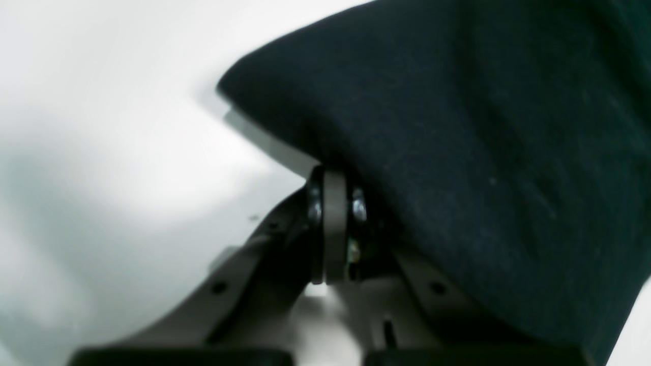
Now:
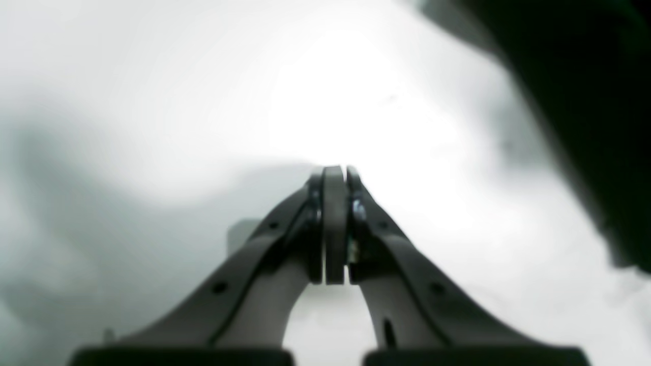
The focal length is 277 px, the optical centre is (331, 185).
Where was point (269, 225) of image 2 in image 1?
on the gripper
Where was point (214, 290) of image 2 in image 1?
on the gripper
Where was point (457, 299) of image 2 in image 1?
on the gripper
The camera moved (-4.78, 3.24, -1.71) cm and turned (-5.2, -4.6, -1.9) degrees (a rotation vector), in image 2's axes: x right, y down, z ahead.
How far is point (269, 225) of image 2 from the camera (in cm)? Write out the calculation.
In image 1: it moves with the camera, so can't triangulate
Estimated depth ≈ 8.3 cm
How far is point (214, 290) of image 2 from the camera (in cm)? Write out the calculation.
In image 1: it moves with the camera, so can't triangulate
Estimated depth ≈ 6.2 cm
